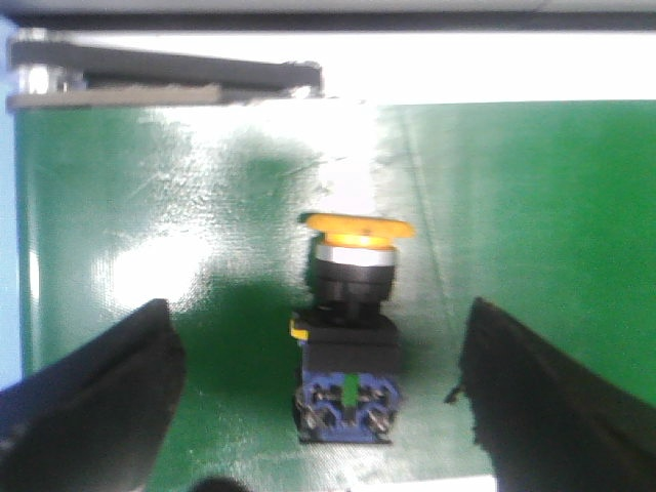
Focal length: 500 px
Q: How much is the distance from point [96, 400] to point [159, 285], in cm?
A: 11.5 centimeters
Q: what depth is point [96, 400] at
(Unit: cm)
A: 7.7 centimeters
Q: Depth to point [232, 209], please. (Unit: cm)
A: 19.1 centimeters
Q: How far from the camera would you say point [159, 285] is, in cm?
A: 18.9 centimeters
